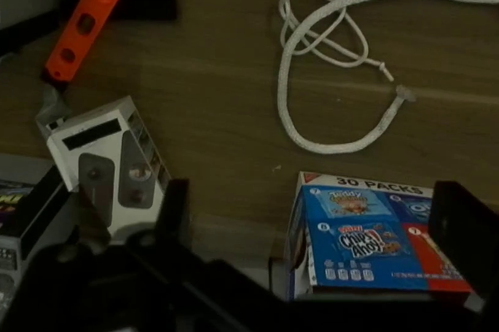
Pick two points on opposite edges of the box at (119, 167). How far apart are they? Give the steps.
Physical span ≈ 13.7 cm
Opposite edges: (75, 190), (156, 150)
Apparent span = √((156 - 75)² + (190 - 150)²) = 90 px
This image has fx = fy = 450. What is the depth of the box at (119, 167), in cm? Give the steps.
Distance = focal length × physical span / apparent span = 450 × 13.7 / 90 = 68.5 cm
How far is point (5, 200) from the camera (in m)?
0.602
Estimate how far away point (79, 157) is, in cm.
64.9
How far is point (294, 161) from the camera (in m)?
0.700
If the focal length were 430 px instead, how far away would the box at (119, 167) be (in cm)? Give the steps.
Distance = focal length × physical span / apparent span = 430 × 13.7 / 90 = 65.5 cm
